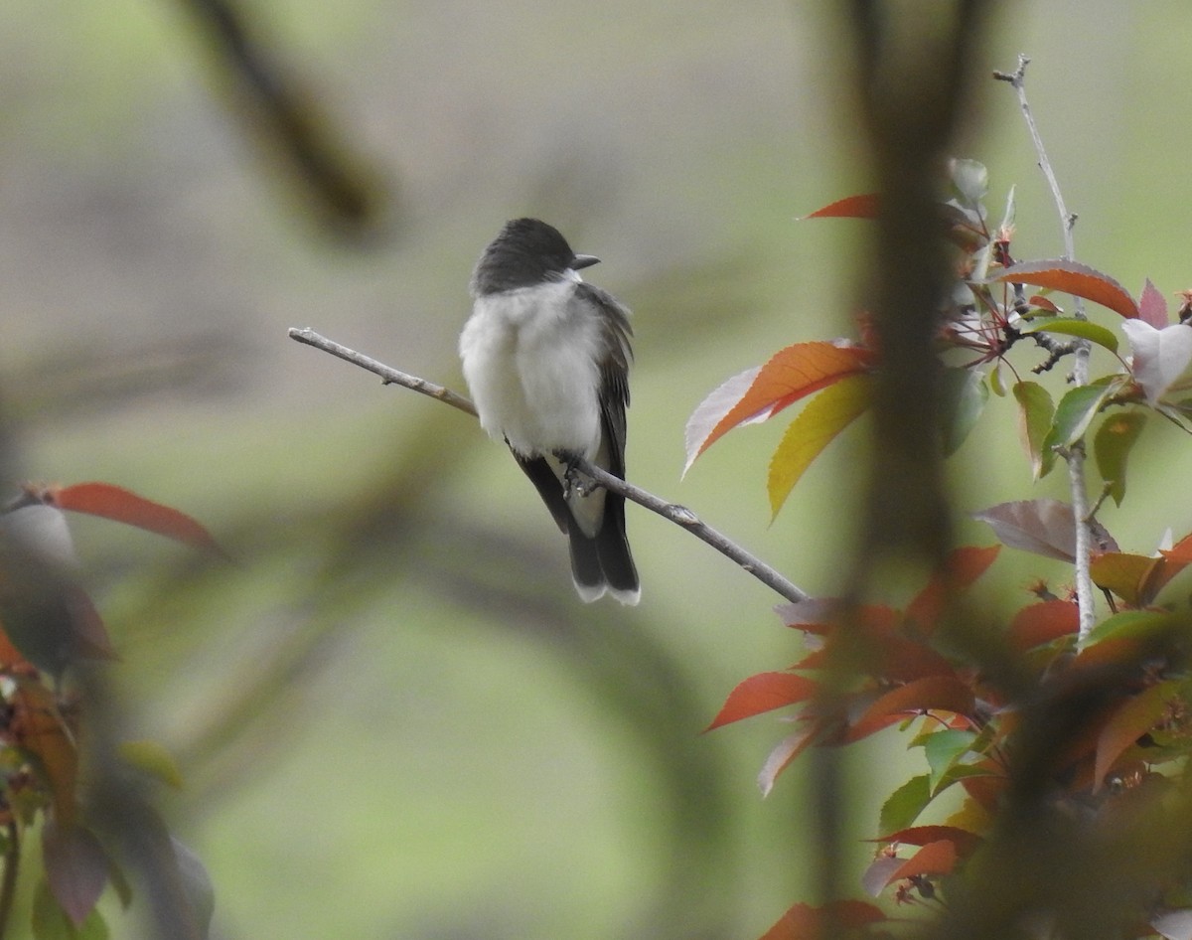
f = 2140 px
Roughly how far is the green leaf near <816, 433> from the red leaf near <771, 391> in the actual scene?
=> About 38 millimetres
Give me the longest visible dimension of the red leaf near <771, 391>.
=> About 87 millimetres
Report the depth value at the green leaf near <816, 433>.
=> About 940 millimetres
